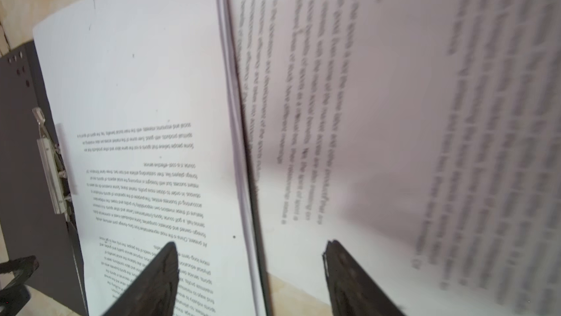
### Is your hand currently to the left of the folder at (x=3, y=141)?
no

### would the gripper's fingertips end up beyond the folder at (x=3, y=141) after going 0.5m forward?
yes

